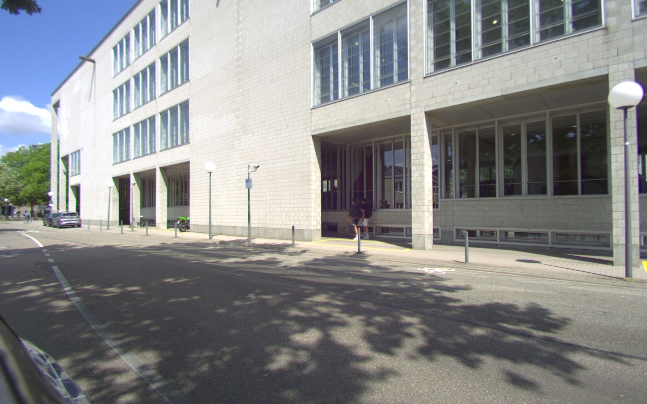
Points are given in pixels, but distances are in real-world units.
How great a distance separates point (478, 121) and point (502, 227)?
4031 mm

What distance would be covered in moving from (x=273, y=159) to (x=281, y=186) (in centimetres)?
146

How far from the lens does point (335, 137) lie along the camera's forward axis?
51.1 ft

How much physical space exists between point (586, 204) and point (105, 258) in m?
15.6

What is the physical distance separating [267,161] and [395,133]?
21.5 ft

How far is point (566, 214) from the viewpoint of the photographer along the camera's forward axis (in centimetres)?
1112

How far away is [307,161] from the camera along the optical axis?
15424 mm

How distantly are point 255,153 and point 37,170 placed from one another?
60.8 meters

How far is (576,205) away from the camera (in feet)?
35.9

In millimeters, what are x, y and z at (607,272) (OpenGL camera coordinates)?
(6510, -1565, -7575)

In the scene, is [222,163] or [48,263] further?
[222,163]

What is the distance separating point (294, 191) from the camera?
1596 centimetres

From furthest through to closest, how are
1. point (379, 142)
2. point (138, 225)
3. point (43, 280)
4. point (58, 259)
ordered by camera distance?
point (138, 225) → point (379, 142) → point (58, 259) → point (43, 280)

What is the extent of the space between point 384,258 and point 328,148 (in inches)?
361

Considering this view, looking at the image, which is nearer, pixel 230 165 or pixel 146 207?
pixel 230 165

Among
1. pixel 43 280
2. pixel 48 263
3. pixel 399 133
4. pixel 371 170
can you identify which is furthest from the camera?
pixel 371 170

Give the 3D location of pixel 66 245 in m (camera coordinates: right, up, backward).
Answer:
(-11.84, -2.03, -15.79)

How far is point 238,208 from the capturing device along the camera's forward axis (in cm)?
1895

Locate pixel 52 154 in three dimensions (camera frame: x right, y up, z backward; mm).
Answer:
(-45935, 7723, -57966)

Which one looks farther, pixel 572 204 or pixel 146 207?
pixel 146 207

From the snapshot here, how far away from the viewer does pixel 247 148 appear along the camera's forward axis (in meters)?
18.5

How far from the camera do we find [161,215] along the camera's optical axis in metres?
26.1

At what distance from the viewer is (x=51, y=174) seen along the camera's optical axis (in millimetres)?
56771
